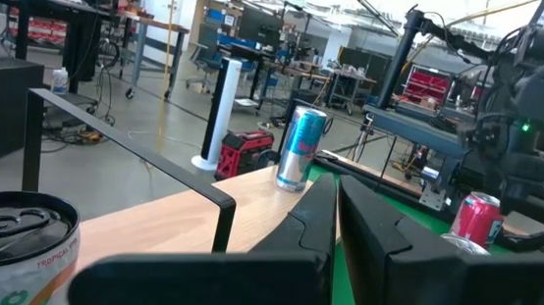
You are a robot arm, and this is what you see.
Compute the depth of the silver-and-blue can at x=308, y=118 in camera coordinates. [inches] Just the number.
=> 19.6
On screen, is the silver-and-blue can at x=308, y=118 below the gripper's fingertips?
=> no
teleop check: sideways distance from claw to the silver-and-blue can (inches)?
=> 0.4 to the left
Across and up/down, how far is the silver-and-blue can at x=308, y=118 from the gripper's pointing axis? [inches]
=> 0.4 to the left; 3.7 down
